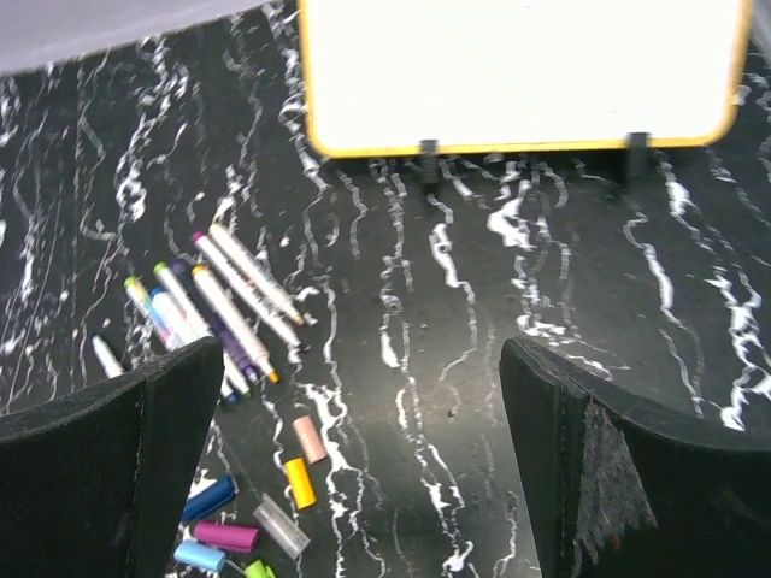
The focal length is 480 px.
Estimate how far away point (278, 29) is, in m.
0.45
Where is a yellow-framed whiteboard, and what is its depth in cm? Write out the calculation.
Pixel: (518, 72)
Endpoints: (305, 95), (737, 95)
Apparent size = 737 - 305 = 432 px
True size ≈ 30.1 cm
Distance from the camera = focal length × true size / apparent size = 480 × 30.1 / 432 = 33.4 cm
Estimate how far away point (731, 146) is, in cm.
35.4
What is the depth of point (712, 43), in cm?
31.0
